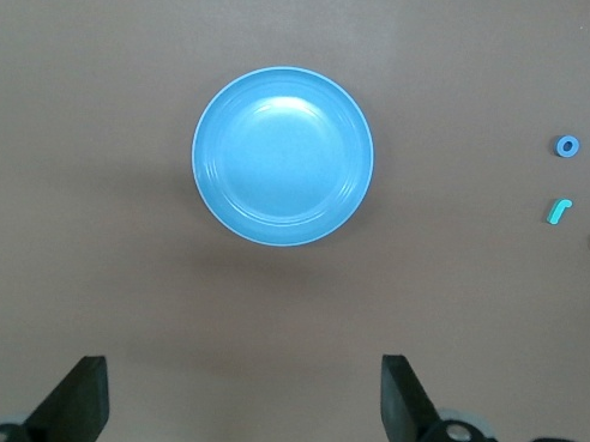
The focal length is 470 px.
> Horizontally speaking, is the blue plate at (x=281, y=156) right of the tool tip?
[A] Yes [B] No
[A] Yes
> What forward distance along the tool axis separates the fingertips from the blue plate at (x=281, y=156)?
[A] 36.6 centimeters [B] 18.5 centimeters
[A] 36.6 centimeters
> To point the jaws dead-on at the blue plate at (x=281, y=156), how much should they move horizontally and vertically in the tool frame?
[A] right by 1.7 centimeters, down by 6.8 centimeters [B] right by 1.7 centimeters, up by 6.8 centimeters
[B] right by 1.7 centimeters, up by 6.8 centimeters
